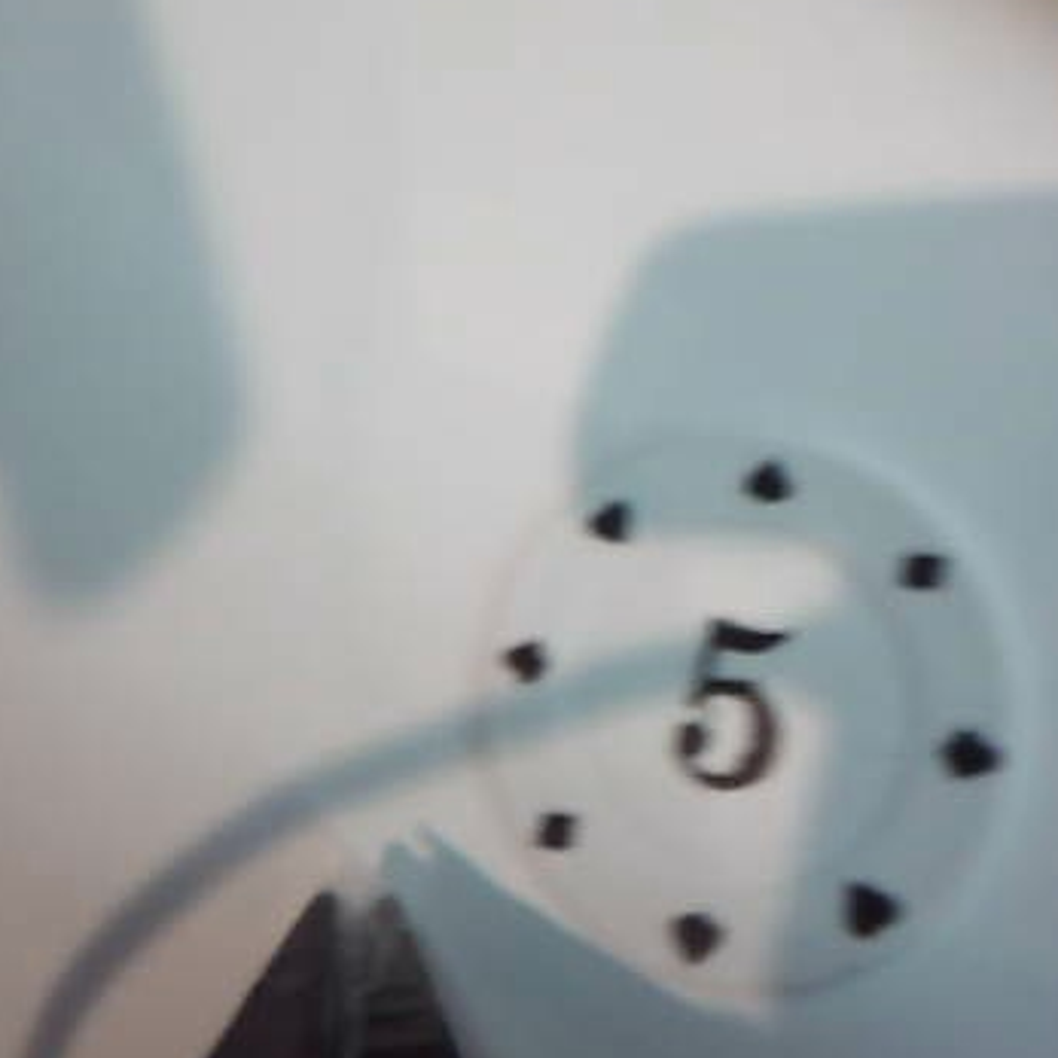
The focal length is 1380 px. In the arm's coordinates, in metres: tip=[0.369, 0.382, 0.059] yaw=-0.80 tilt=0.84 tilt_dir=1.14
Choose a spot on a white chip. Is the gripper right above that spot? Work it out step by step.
White chip: at (748, 699)
Going straight down, the gripper lands at: (447, 869)
Error right in the image ≈ 0.025 m
Error up in the image ≈ 0.014 m
Image right, in the arm's axes = (cos(yaw), sin(yaw)) = (cos(-0.80), sin(-0.80)) = (0.697, -0.717)
Image up, in the arm's axes = (-sin(yaw), cos(yaw)) = (0.717, 0.697)
Move = error right × image right + error up × image up = 0.025 × (0.697, -0.717) + 0.014 × (0.717, 0.697) = (0.027, -0.008) m
New position = tip + move = (0.369, 0.382) + (0.027, -0.008) = (0.396, 0.374) m
Length of the move = √(0.027² + (-0.008)²) = 0.028 m
Lined up (within 0.02 m)? 0.028 ≥ 0.02, so no
